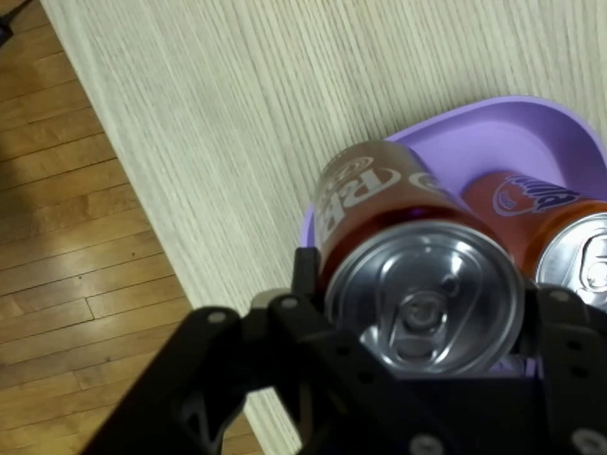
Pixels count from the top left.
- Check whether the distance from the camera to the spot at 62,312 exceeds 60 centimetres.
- Yes.
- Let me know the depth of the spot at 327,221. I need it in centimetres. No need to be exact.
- 16 centimetres.
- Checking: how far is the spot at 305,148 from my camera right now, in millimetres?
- 288 millimetres.
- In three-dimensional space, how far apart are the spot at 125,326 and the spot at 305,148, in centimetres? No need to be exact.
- 99 centimetres.
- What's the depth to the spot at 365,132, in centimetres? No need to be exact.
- 29 centimetres.
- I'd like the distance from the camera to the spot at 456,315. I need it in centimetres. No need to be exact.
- 13 centimetres.
